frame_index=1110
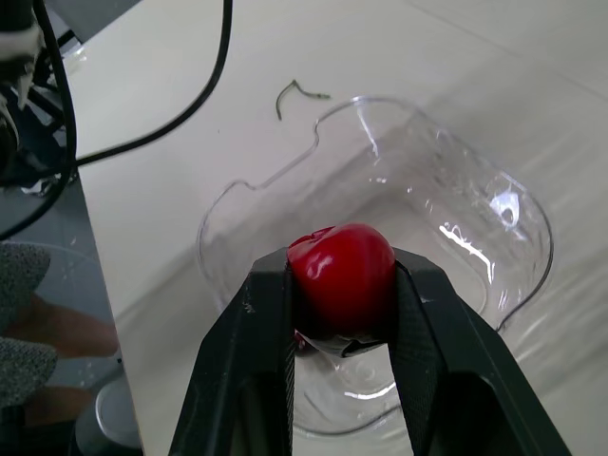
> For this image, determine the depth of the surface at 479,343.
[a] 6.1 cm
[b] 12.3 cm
a
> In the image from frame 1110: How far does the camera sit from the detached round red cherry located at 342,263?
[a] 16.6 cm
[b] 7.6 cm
b
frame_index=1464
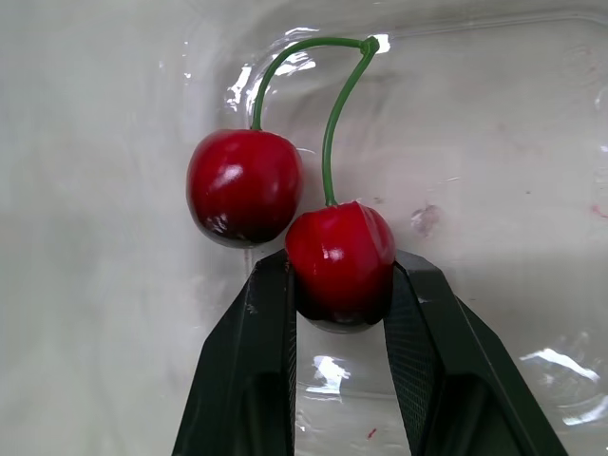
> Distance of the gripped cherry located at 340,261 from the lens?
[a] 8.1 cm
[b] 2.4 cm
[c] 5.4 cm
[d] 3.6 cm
a
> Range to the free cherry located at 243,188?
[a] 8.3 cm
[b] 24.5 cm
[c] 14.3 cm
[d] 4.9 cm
a
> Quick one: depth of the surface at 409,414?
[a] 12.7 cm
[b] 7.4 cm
b
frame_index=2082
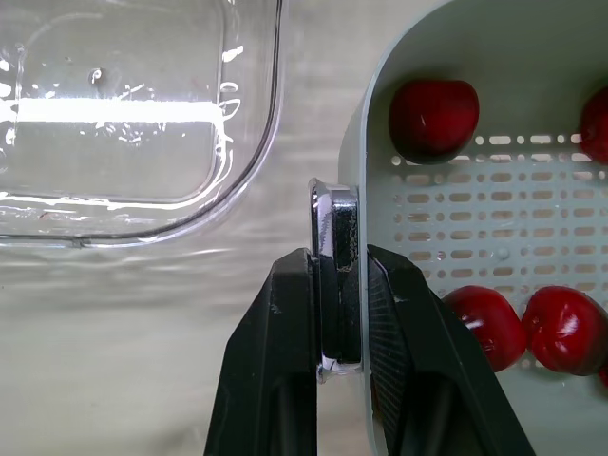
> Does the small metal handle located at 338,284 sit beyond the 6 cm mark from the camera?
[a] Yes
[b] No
a
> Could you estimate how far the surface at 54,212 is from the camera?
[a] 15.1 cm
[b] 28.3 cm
a
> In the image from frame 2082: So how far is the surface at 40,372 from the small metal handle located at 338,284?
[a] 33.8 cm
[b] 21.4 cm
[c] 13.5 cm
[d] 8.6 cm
c
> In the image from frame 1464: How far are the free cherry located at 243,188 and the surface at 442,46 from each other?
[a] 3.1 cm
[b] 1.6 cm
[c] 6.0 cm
c
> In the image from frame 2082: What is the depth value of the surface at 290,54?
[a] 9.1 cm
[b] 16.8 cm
b
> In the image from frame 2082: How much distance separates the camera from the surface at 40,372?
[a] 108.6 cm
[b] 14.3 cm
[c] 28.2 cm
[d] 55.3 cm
b
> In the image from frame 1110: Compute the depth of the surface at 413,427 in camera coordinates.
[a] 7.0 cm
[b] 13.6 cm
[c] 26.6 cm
a
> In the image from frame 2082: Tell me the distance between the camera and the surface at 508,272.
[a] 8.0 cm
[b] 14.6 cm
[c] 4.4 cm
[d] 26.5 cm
b
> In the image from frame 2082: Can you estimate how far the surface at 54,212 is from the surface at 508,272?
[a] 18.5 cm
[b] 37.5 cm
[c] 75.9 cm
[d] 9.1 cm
a
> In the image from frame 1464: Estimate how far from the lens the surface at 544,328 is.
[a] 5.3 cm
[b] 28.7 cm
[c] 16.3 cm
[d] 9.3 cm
d
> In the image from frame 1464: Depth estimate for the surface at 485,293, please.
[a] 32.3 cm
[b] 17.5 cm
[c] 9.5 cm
c
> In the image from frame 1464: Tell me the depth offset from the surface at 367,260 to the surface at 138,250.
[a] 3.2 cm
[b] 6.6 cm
a
